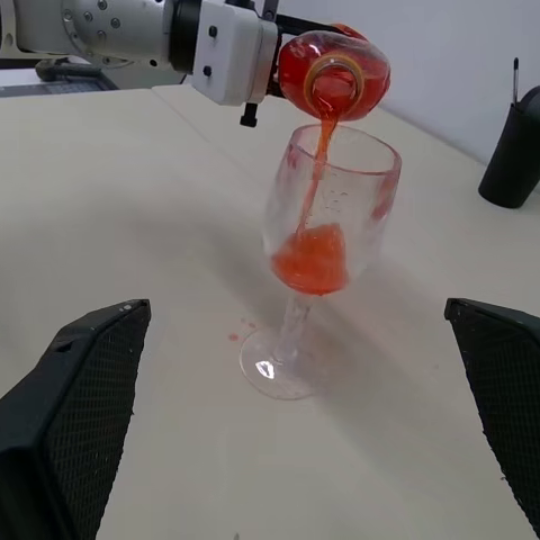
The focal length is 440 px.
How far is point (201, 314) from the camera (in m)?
0.361
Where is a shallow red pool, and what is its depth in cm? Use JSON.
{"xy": [309, 257], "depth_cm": 24.3}
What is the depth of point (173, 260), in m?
0.407
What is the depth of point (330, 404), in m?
0.313
